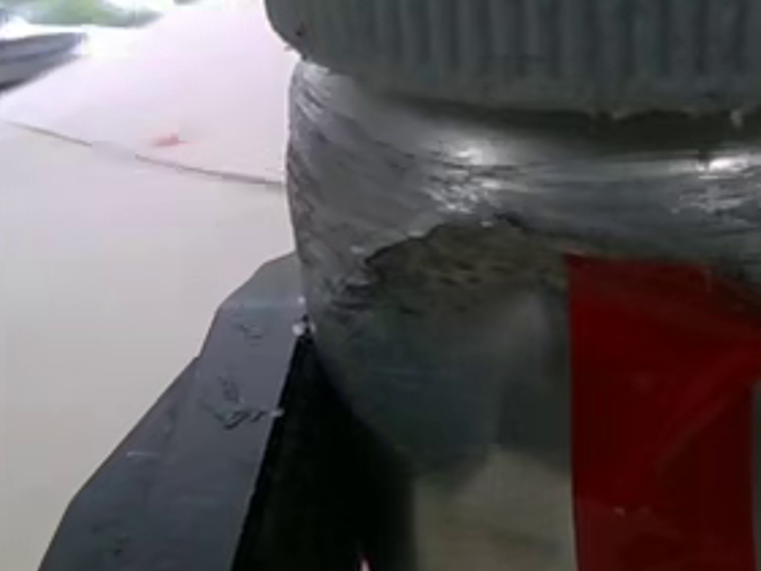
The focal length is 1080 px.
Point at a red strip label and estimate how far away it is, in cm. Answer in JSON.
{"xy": [667, 345], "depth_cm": 6.0}
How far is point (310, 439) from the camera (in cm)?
7.2
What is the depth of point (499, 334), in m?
0.06
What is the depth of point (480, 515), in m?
0.07
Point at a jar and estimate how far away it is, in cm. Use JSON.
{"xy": [654, 182], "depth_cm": 5.8}
